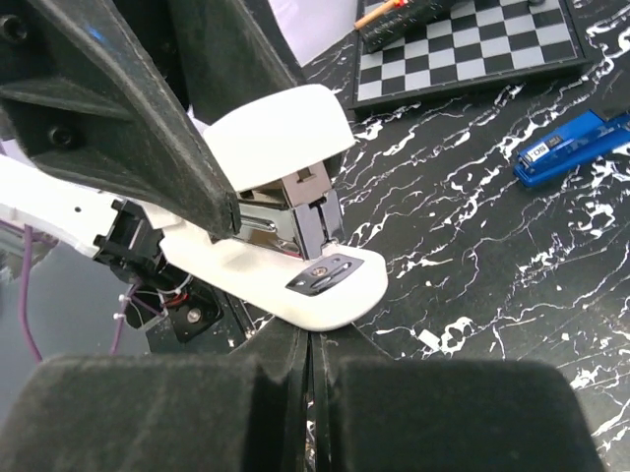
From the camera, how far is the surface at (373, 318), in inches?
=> about 17.0 inches
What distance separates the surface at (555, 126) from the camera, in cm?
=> about 46.9 centimeters
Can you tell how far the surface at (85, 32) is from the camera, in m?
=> about 0.082 meters
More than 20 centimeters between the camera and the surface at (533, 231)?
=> yes
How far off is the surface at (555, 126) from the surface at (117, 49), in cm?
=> about 52.1 centimeters
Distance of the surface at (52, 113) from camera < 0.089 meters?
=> no
